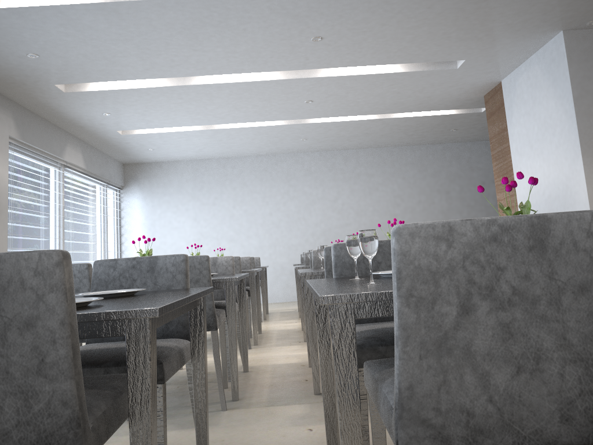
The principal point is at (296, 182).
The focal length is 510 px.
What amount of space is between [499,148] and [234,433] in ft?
15.7

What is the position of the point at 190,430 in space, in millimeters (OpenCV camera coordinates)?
(-465, 1086, 2238)

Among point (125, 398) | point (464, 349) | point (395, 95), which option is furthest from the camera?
point (395, 95)

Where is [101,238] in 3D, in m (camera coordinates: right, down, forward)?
(-3.03, 0.87, 7.95)

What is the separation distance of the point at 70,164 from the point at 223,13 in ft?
12.9

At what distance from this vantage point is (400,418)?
86 cm

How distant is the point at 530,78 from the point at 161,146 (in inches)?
200

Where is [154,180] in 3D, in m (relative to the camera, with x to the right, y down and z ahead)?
(-2.43, -0.03, 8.76)

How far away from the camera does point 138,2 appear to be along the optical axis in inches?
137

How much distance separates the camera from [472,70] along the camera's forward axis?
5.32 m

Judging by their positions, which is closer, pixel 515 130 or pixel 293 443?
pixel 293 443

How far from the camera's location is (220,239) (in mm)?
8626

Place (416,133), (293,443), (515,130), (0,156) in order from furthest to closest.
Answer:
(416,133)
(515,130)
(0,156)
(293,443)

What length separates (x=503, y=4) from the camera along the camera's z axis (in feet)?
12.8

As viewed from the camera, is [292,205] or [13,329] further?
[292,205]

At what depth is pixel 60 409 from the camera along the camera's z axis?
0.90 meters

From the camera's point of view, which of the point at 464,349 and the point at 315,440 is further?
the point at 315,440

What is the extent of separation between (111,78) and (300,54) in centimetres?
180

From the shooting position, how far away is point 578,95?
436 cm

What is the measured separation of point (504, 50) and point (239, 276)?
3.49 m

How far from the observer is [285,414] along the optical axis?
93.8 inches

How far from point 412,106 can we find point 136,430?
593 centimetres

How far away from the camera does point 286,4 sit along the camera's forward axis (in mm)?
3658
